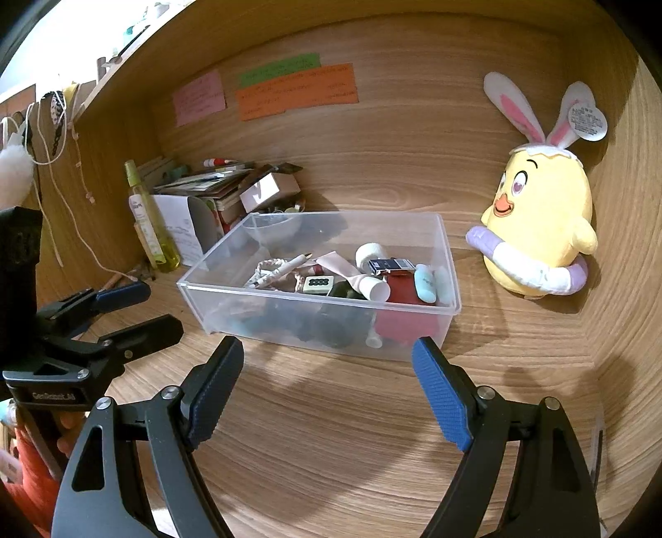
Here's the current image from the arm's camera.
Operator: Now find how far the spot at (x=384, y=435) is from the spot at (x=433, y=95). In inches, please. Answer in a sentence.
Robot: I'd say 15.1 in.
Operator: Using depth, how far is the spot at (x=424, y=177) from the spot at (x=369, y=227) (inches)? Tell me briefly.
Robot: About 4.9 in apart.
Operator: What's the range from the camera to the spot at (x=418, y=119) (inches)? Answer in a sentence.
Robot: The camera is 11.3 in from the spot at (x=418, y=119).
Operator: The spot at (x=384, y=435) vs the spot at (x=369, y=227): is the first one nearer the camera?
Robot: yes
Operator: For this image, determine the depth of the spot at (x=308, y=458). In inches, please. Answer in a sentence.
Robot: I'd say 6.0 in.
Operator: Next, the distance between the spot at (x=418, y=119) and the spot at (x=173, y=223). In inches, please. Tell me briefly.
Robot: roughly 16.1 in
